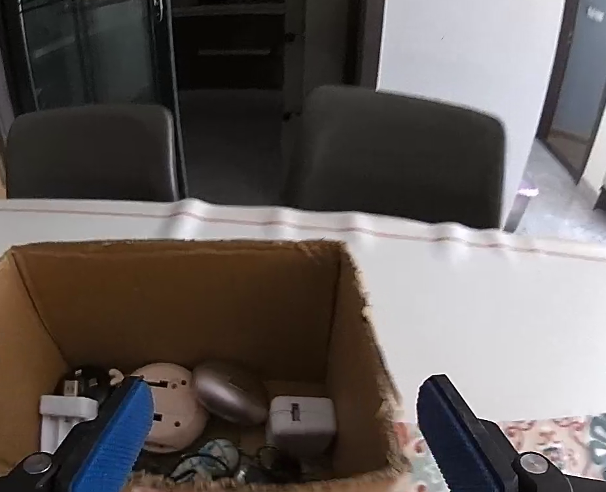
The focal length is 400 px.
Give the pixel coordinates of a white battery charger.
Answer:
[63, 419]

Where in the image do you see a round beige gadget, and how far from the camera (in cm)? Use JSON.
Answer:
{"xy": [168, 405], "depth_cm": 26.5}

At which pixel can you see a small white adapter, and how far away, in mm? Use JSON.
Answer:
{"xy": [302, 422], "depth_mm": 248}

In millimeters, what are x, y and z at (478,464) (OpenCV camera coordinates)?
(39, 47, 74)

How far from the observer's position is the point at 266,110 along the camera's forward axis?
289.2 cm

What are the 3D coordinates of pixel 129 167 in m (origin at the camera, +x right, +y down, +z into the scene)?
(-0.267, -0.125, 0.580)

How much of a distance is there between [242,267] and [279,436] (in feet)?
0.38

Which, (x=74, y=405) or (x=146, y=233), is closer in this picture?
(x=74, y=405)

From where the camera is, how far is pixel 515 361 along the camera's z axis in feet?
1.18

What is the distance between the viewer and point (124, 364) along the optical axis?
30.0 cm

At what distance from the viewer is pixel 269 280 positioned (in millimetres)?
254

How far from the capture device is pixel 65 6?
114.5 centimetres

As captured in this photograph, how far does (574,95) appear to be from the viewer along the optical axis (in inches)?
110.91

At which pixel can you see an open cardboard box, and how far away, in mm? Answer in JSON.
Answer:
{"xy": [364, 360], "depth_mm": 193}

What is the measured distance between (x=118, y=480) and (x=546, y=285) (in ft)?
1.70

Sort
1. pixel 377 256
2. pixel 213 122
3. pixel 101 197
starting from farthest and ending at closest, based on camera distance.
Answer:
pixel 213 122 → pixel 101 197 → pixel 377 256

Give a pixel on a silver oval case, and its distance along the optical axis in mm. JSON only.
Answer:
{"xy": [230, 392], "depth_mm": 266}

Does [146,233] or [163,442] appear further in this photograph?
[146,233]

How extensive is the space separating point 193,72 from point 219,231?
3.00 m

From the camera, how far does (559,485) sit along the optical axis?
0.198ft

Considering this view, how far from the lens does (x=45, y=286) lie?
0.807 ft

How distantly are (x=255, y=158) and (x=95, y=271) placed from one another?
209.5cm
